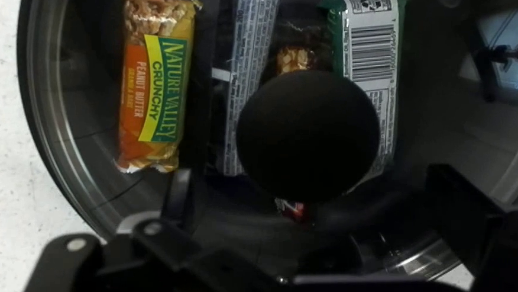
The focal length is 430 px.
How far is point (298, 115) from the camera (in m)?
0.173
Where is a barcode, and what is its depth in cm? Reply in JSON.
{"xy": [372, 39], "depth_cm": 25.5}
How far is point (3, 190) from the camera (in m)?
0.320
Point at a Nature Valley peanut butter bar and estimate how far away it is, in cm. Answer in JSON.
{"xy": [159, 11], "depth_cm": 24.7}
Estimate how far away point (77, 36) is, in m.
0.257
